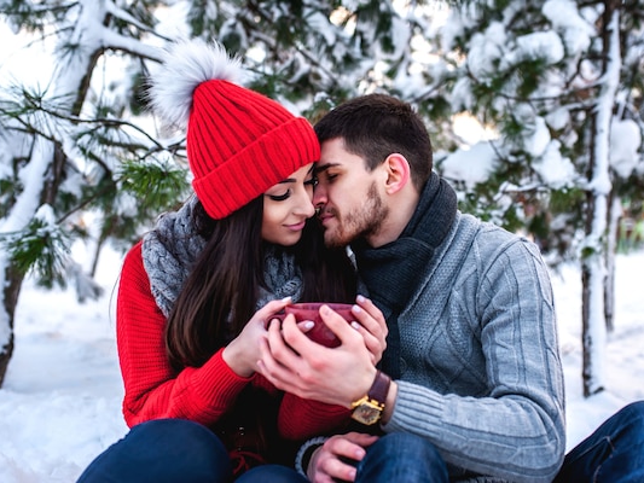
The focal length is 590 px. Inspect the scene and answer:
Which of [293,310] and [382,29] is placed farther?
[382,29]

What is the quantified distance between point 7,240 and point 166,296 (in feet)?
4.45

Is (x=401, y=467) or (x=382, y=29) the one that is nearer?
(x=401, y=467)

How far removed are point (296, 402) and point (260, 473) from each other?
24cm

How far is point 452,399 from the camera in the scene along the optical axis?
125 centimetres

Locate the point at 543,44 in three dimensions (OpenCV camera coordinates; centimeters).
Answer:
(112, -100, 297)

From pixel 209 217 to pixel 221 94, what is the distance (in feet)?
1.21

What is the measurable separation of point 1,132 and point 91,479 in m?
2.13

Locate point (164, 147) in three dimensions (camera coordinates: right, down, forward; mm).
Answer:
(-607, -362, 2307)

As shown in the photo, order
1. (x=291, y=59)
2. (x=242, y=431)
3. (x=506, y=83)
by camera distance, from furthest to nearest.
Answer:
1. (x=291, y=59)
2. (x=506, y=83)
3. (x=242, y=431)

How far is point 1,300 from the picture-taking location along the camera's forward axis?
10.2 ft

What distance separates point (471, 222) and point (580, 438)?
1530 millimetres

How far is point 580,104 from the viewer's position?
3.31 m

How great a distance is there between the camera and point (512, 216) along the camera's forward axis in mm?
3013

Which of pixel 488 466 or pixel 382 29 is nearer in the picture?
pixel 488 466

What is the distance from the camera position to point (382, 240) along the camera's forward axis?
5.85 ft

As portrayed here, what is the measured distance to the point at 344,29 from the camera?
378cm

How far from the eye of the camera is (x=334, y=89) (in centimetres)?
337

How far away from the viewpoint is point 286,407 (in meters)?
1.53

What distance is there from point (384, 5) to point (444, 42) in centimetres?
64

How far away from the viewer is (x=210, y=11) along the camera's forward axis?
11.4ft

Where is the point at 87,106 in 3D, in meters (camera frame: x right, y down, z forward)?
(-1.26, -0.72, 3.22)

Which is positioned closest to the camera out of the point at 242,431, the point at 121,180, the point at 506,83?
the point at 242,431
